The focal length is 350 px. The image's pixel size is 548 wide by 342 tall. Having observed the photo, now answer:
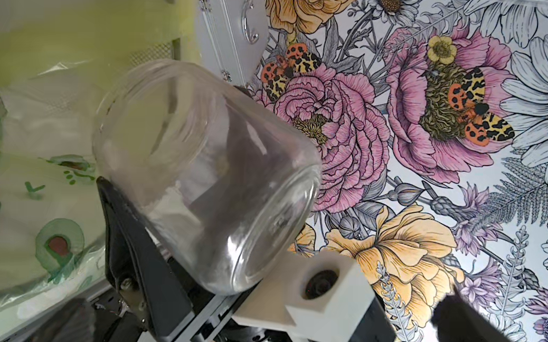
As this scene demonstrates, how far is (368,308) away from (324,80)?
28.50 inches

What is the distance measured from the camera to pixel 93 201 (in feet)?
0.87

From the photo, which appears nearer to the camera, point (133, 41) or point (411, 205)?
point (133, 41)

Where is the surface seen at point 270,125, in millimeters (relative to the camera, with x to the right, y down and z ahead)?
(-2, -21, 162)

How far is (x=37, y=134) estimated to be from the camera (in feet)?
1.00

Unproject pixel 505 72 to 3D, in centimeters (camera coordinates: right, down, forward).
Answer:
(50.2, -20.3, 75.7)

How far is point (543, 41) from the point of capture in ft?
2.41

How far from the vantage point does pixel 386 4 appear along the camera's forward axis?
792mm

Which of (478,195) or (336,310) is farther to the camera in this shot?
(478,195)

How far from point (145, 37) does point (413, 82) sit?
2.219 feet

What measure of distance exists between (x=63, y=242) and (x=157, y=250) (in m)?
0.09

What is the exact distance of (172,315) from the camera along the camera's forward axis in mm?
198

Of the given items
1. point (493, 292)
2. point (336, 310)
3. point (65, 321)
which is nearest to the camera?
point (65, 321)

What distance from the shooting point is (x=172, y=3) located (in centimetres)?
27.1

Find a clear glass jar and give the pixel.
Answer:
(190, 142)

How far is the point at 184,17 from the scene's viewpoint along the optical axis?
28.1cm

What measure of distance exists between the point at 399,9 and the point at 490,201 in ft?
1.49

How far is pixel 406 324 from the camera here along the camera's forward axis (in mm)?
908
